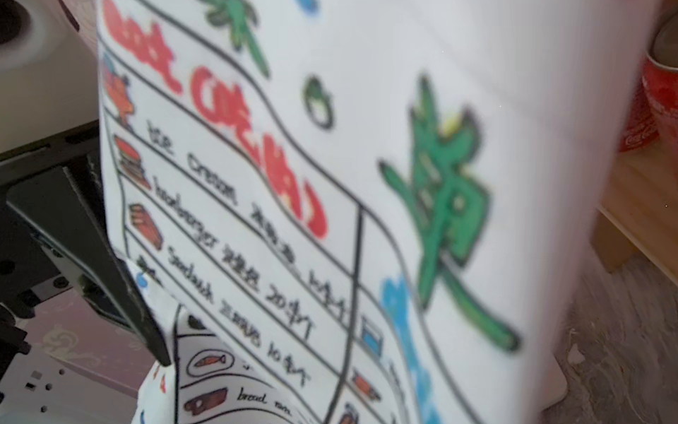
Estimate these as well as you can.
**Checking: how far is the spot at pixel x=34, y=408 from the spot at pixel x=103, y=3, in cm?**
50.3 centimetres

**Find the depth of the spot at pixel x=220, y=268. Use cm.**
12.1 centimetres

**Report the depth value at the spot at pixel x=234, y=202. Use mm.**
104 millimetres

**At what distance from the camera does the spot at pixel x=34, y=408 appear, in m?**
0.508 metres

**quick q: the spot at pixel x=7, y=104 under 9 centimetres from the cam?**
no

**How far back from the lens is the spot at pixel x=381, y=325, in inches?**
3.1 inches

